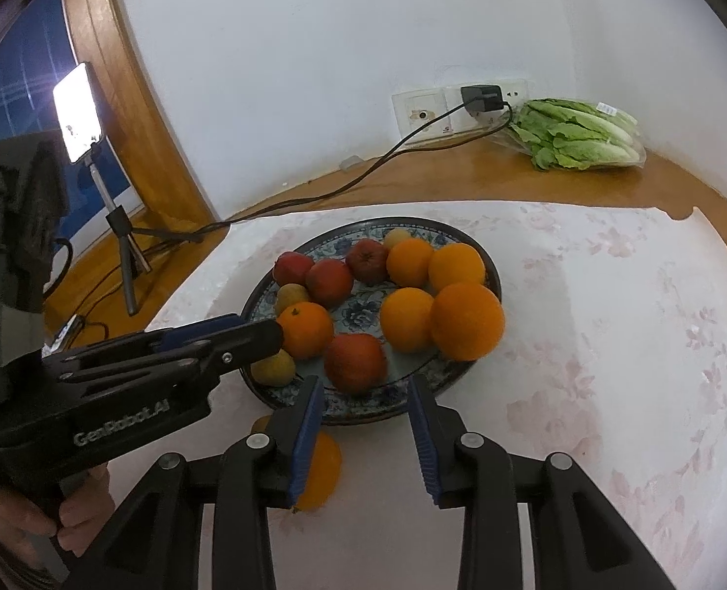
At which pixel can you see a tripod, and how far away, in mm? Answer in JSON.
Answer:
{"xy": [120, 222], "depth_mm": 326}

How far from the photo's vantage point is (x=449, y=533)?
9.6 cm

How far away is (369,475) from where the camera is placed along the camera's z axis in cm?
12.5

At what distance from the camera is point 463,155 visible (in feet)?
1.232

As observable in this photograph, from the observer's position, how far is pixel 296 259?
213 mm

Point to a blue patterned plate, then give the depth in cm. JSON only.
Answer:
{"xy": [366, 411], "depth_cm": 13.8}

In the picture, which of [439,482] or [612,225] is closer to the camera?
[439,482]

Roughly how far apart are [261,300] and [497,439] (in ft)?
0.604

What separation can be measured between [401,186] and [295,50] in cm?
26.5

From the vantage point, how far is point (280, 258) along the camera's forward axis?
8.54 inches

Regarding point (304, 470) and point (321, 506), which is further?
point (321, 506)

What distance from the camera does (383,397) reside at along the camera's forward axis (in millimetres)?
146

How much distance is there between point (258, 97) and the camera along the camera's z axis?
0.356 meters

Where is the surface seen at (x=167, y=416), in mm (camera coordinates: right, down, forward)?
(-58, 35, 71)

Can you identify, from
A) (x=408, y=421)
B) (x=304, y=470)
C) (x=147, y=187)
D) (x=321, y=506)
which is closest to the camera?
(x=304, y=470)

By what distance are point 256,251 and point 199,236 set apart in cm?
18.8

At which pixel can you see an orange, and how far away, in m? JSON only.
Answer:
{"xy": [325, 466], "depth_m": 0.111}

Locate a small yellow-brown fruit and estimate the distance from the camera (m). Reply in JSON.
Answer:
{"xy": [273, 367], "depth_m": 0.155}

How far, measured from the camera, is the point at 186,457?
0.151 meters

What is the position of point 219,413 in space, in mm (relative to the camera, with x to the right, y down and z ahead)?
(-95, 77, 172)

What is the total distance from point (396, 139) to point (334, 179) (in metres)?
0.123
